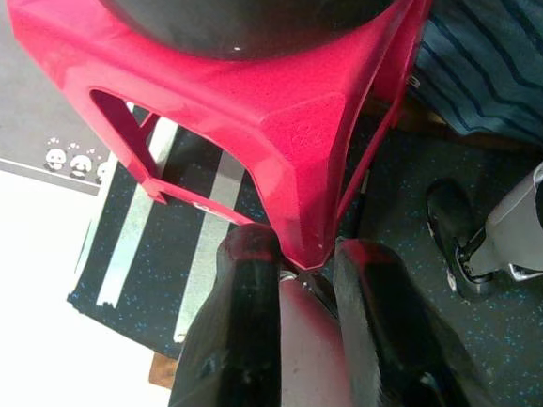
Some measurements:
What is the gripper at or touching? The edge of the red stool
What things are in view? A red stool with a dark round object on it, black gripper fingers, a dark mat with light stripes, blue striped fabric, and a black and grey object on the right.
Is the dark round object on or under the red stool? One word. On
What is the depth value of the red plastic stool seen at (x=251, y=102)? It's 23.4 centimetres away.
what is distance of the surface at (x=87, y=102) to the camera About 35.5 centimetres from the camera.
